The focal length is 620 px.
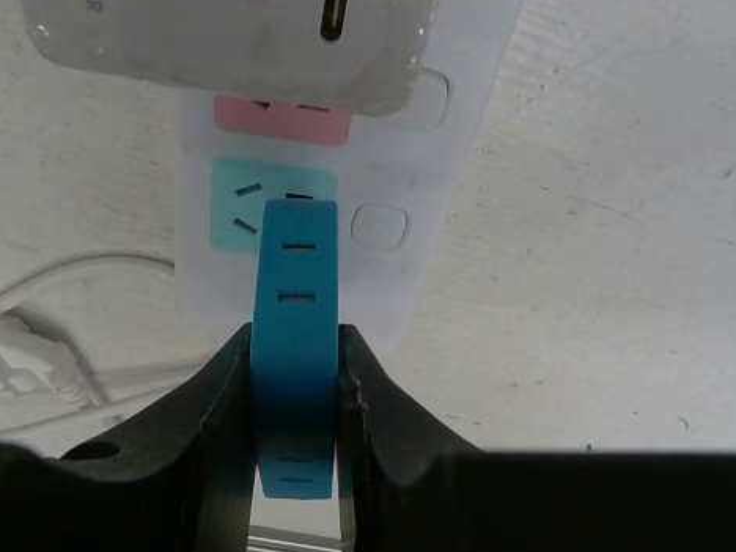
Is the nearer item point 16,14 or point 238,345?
point 238,345

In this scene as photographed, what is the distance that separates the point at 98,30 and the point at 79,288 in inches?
7.15

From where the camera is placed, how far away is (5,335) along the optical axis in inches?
9.25

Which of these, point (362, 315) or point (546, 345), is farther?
point (546, 345)

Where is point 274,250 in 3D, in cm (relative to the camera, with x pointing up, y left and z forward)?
(0.5, 2.0, 12.8)

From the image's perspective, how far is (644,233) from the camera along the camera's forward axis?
0.220 meters

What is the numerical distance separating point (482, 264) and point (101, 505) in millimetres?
197

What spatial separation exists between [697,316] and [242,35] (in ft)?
0.749

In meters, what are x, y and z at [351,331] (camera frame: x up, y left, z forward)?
(-0.012, 0.004, 0.140)

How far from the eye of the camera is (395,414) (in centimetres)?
9.1

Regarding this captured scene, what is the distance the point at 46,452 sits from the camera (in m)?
0.330

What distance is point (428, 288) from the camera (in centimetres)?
23.9

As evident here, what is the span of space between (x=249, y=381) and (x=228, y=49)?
5.9 cm

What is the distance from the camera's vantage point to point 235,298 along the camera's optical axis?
19.8 centimetres

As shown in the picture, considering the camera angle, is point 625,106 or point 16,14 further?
point 625,106

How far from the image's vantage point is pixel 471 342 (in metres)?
0.261

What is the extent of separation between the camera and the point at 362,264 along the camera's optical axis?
0.618ft

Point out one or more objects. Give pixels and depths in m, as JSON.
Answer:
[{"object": "pink socket", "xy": [280, 120], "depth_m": 0.153}, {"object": "glossy white charger", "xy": [36, 359], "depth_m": 0.240}, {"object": "teal socket", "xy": [244, 192], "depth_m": 0.169}, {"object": "blue plug", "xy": [298, 279], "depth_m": 0.124}]
